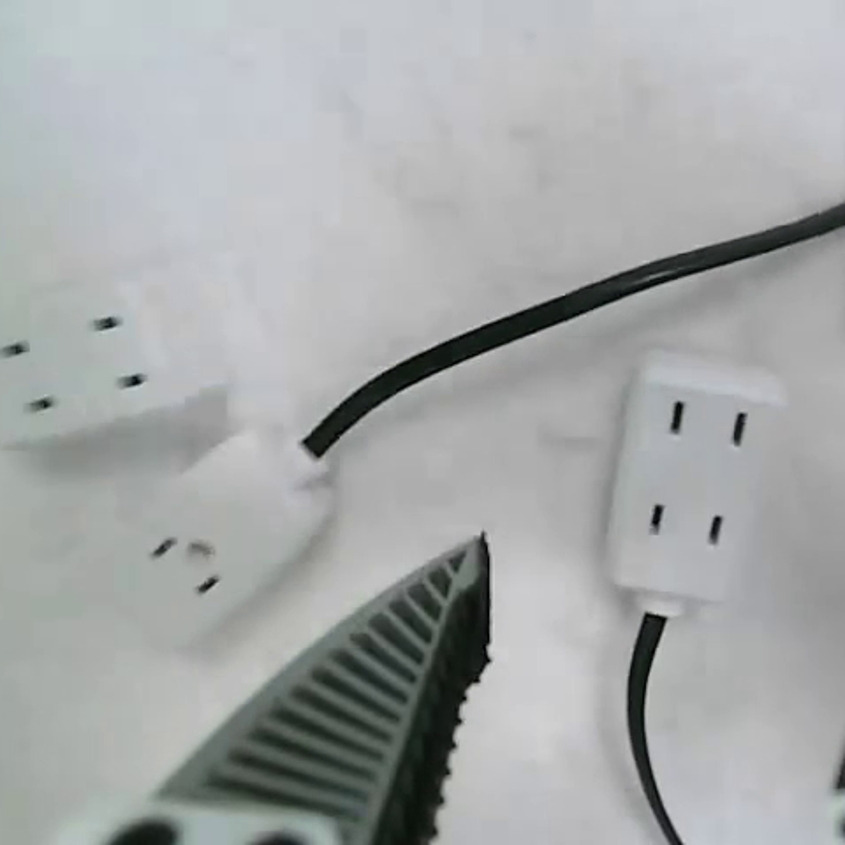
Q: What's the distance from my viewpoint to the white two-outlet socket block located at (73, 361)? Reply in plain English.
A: 15.3 centimetres.
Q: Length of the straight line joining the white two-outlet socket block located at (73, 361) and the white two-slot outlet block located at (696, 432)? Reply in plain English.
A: Somewhere around 12.1 centimetres.
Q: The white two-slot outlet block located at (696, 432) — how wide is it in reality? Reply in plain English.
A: My estimate is 2.9 centimetres.
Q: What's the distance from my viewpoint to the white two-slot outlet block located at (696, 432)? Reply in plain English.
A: 16.0 centimetres.
